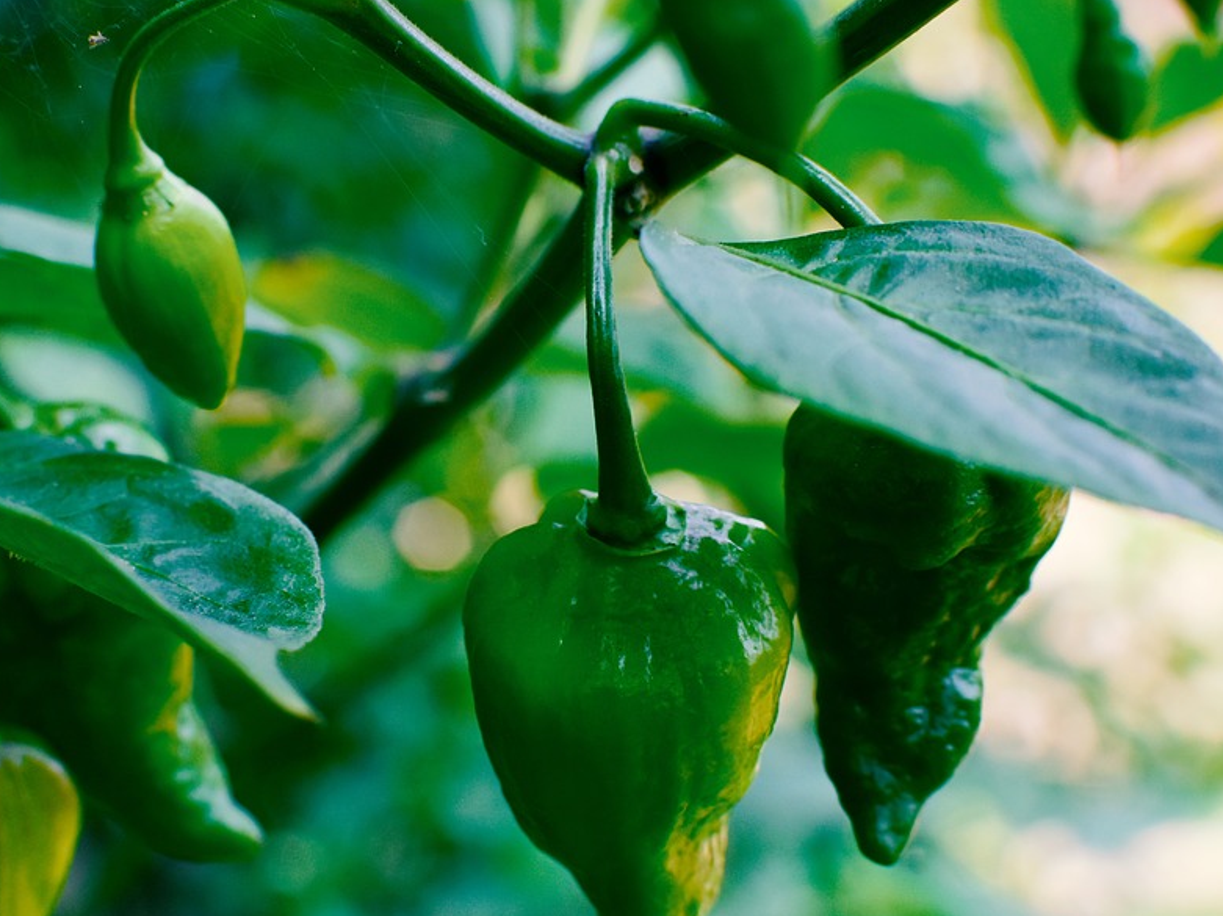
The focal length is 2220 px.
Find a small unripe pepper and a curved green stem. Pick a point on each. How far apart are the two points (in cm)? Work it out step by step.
Small unripe pepper: at (631, 710), depth ~ 20.5 cm
Curved green stem: at (603, 368), depth ~ 19.7 cm
Gap in the image plane ~ 3.1 cm
Depth gap = 20.5 - 19.7 = 0.8 cm
Distance = sqrt(gap in the image plane**2 + depth gap**2) = sqrt(3.1**2 + 0.8**2) = 3.2 cm
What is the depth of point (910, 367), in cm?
17.8
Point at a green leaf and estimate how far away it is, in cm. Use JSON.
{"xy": [1002, 368], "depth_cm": 17.9}
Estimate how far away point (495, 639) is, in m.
0.21
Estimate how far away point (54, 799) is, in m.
0.25
